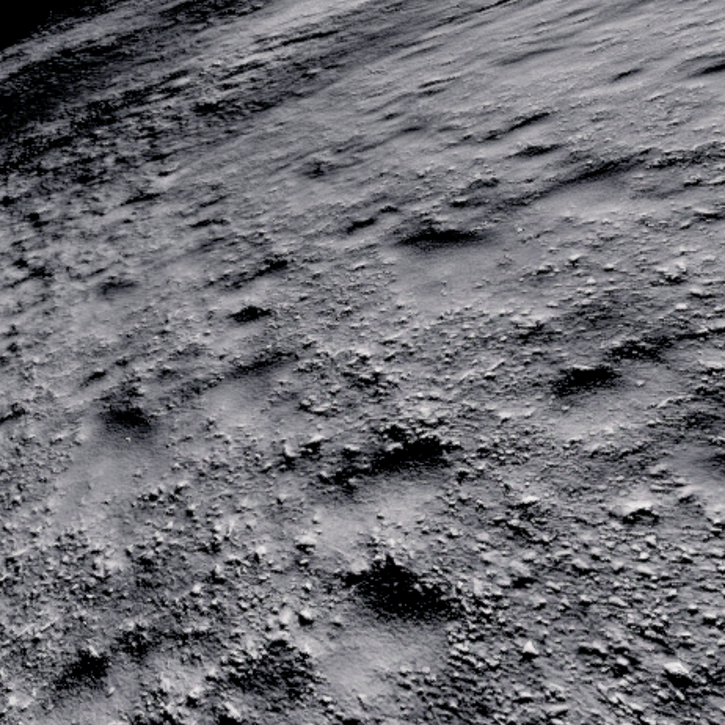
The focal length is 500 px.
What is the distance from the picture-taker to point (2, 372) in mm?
7690

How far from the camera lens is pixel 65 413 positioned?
6.01m

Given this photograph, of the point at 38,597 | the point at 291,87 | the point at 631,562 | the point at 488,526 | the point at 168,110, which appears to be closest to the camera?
the point at 631,562

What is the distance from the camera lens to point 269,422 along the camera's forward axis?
4556mm

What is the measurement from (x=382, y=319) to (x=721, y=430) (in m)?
2.92

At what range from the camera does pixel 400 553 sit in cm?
317

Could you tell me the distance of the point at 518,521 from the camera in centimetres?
309

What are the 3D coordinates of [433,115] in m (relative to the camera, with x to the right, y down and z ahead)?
(1.17, -4.18, 9.17)

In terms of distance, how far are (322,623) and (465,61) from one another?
11.2m

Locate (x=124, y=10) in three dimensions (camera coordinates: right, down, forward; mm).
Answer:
(-18615, -27109, 40102)

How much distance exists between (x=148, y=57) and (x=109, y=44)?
24.1ft

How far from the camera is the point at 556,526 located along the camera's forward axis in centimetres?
299

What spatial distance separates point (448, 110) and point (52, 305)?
7957 mm

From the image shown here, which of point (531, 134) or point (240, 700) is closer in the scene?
point (240, 700)

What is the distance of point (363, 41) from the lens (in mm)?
16052

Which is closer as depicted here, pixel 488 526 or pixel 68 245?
pixel 488 526

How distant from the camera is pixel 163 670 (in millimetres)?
3044

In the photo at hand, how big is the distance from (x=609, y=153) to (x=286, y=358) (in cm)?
426

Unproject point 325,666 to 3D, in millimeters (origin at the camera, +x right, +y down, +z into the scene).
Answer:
(-218, 1776, 2771)

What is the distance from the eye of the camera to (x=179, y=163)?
1368cm

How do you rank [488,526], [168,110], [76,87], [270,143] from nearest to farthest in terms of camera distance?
[488,526]
[270,143]
[168,110]
[76,87]

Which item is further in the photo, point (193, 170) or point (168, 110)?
point (168, 110)

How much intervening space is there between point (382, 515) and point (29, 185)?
21.3 metres
